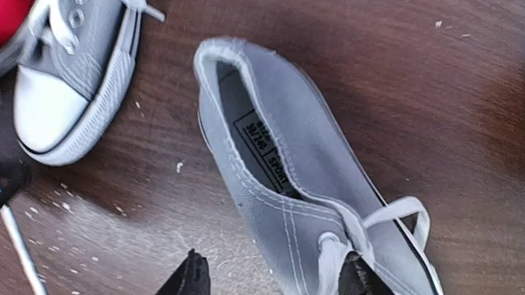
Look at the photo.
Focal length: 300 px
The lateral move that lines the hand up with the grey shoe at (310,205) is 1.6 centimetres right.
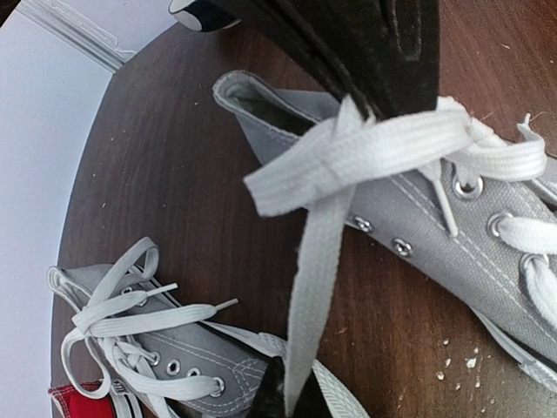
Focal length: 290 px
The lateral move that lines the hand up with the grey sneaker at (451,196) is 4.7 centimetres right.
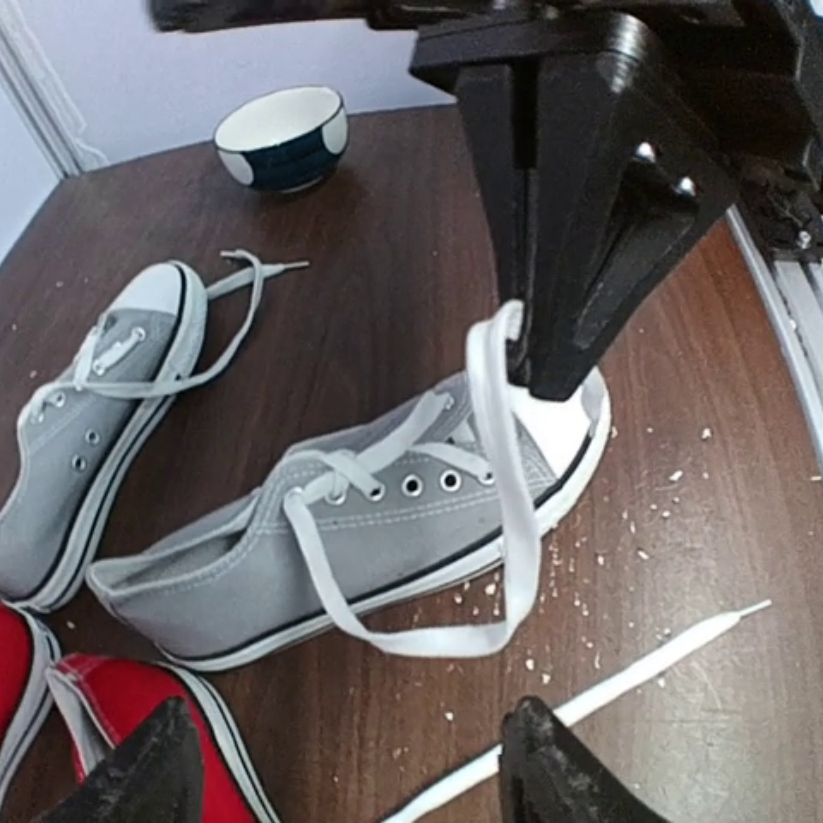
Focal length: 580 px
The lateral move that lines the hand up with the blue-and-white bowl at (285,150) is 5.1 centimetres left.
